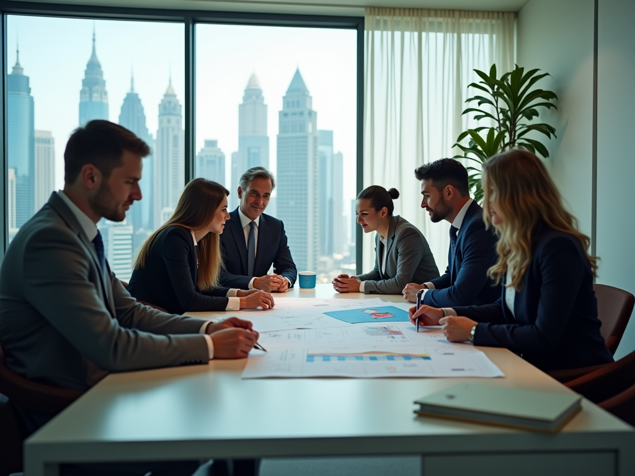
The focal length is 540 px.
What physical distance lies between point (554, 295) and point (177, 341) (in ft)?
3.66

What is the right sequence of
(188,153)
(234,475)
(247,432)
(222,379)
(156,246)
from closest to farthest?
(247,432)
(222,379)
(234,475)
(156,246)
(188,153)

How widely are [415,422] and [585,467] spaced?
336 millimetres

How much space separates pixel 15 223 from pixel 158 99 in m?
1.77

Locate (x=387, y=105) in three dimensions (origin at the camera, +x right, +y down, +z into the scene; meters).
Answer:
(0.65, -1.25, 5.10)

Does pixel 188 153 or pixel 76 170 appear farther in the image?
pixel 188 153

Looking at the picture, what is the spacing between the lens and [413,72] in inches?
201

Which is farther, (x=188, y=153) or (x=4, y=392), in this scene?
(x=188, y=153)

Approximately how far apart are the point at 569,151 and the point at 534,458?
3.56 meters

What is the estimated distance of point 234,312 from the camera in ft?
8.07

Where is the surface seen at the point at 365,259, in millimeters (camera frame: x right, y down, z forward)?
(454, 202, 5133)

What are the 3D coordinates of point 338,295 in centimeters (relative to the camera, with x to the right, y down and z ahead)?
(11, 32, 296)

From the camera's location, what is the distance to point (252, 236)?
144 inches

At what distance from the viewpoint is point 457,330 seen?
5.83 feet

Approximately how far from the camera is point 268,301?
8.18 ft

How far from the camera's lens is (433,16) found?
5055 mm

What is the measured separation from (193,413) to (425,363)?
0.68 metres

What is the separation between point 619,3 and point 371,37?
2147 millimetres

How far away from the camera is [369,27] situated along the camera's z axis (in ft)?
16.4

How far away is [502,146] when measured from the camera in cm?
452

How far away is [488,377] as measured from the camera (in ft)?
4.69

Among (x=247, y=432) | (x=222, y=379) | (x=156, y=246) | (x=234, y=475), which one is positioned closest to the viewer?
(x=247, y=432)

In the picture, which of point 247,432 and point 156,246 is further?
point 156,246
